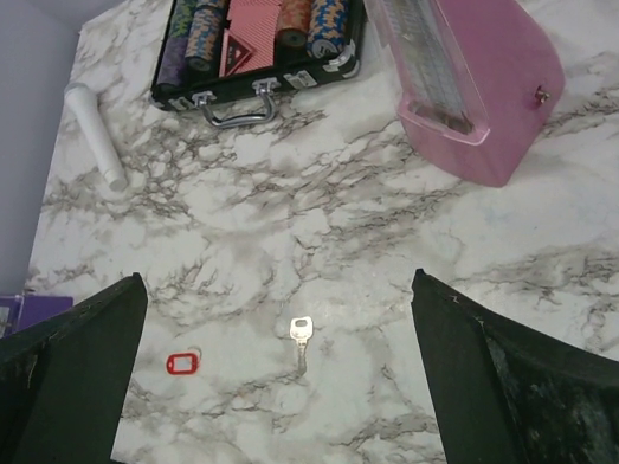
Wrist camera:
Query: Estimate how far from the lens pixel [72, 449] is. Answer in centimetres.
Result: 9.9 cm.
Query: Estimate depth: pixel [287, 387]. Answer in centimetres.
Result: 43.3 cm.
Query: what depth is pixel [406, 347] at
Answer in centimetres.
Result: 38.3 cm.
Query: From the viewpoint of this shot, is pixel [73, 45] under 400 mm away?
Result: No.
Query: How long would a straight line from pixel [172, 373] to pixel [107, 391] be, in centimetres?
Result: 42.2 cm.
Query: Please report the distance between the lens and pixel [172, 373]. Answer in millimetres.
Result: 510 mm.
